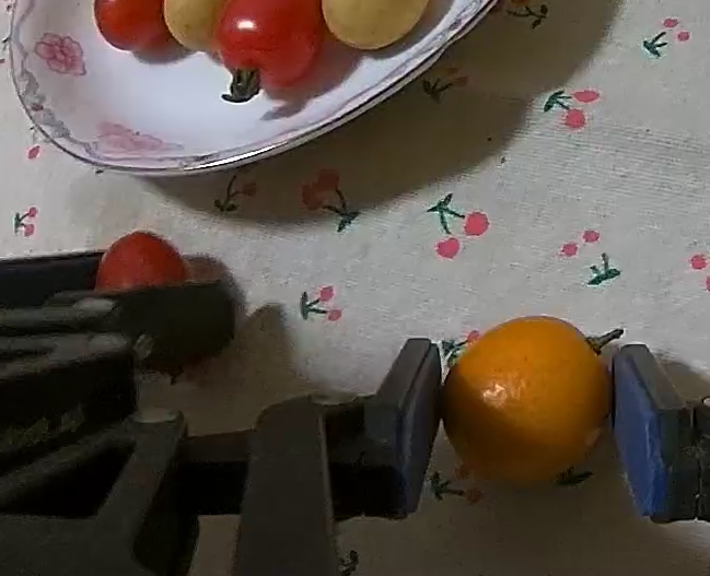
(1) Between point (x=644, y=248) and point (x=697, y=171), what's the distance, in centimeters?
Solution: 2.3cm
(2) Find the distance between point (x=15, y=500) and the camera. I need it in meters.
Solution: 0.078m
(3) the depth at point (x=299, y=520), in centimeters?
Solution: 7.6cm
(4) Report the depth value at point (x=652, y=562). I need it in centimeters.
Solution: 15.8cm
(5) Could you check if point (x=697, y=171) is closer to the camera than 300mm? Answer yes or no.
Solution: yes
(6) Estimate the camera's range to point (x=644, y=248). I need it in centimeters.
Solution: 18.0cm
